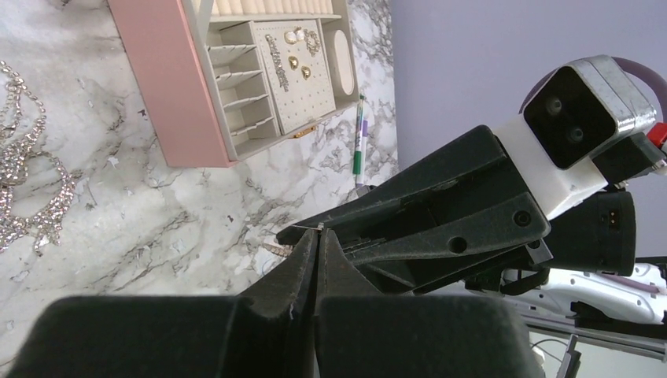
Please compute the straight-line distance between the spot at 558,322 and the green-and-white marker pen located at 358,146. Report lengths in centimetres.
It's about 54.3 cm.
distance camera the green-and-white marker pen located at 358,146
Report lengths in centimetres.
That's 61.2 cm.
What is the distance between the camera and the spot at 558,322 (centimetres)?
I'd estimate 68.4 cm.
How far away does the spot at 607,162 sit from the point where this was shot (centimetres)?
Depth: 15.9 cm.
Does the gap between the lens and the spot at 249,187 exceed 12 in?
Yep
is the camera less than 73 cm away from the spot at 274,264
Yep
